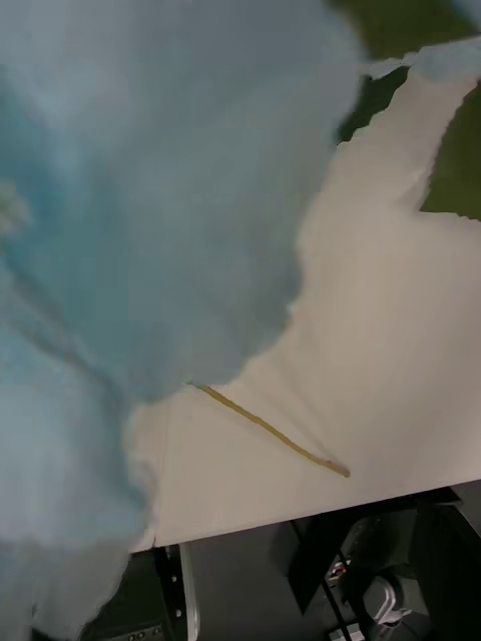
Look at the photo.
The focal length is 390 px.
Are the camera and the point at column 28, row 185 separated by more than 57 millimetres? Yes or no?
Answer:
yes
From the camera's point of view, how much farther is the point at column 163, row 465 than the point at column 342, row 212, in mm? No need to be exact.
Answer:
approximately 39 millimetres
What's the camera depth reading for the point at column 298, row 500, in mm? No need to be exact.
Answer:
approximately 254 millimetres
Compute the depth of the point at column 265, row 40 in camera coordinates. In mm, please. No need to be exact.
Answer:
approximately 116 millimetres
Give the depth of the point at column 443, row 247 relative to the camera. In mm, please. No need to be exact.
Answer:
approximately 188 millimetres
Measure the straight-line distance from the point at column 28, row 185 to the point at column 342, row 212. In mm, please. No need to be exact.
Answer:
approximately 115 millimetres
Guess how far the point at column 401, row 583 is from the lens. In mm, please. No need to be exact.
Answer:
approximately 1568 millimetres
